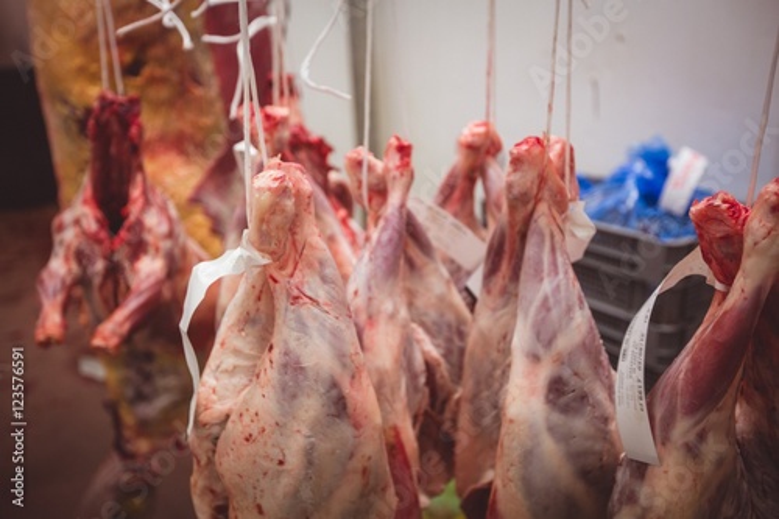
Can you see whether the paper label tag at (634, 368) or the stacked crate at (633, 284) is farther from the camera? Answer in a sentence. Between the paper label tag at (634, 368) and the stacked crate at (633, 284), the greater distance from the camera belongs to the stacked crate.
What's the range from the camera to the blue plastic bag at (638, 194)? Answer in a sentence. The range from the camera to the blue plastic bag at (638, 194) is 191.5 cm.
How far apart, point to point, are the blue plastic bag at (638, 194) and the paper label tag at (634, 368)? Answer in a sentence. The blue plastic bag at (638, 194) and the paper label tag at (634, 368) are 88.1 cm apart.
